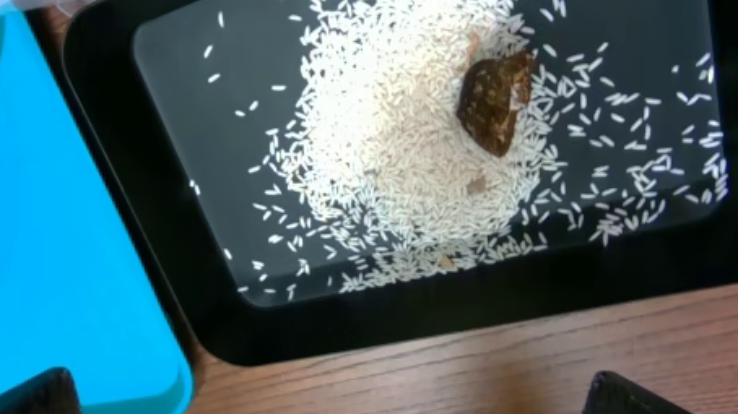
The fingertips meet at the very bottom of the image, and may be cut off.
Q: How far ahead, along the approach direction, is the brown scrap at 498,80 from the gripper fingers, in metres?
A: Something like 0.144 metres.
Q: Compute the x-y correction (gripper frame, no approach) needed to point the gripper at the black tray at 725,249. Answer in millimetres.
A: The in-plane displacement from the gripper axis to the black tray at 725,249 amounts to 176 millimetres right and 43 millimetres down.
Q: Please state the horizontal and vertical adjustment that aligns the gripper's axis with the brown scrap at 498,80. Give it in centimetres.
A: The gripper should go 6.8 centimetres right and 2.9 centimetres up.
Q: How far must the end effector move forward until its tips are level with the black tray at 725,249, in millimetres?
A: Approximately 133 millimetres.
